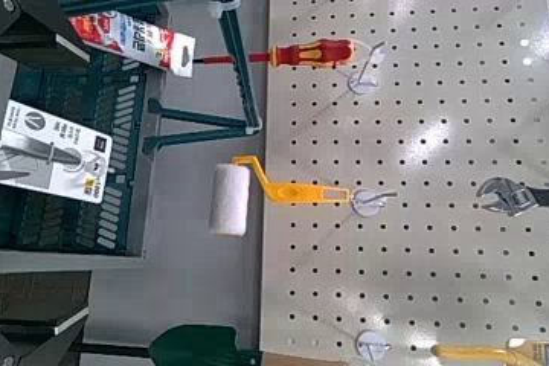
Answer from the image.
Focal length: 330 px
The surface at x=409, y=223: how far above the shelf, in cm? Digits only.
2.9

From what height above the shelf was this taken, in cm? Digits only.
47.4

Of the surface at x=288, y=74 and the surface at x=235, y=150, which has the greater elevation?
surface at x=288, y=74

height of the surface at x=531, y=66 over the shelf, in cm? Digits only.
2.9

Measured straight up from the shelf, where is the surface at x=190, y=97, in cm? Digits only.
0.0

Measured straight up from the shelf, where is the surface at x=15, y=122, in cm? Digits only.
24.9

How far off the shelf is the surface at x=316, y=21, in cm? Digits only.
2.9

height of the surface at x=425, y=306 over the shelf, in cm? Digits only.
2.8

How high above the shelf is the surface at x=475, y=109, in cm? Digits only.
3.0

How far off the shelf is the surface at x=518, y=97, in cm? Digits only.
2.9

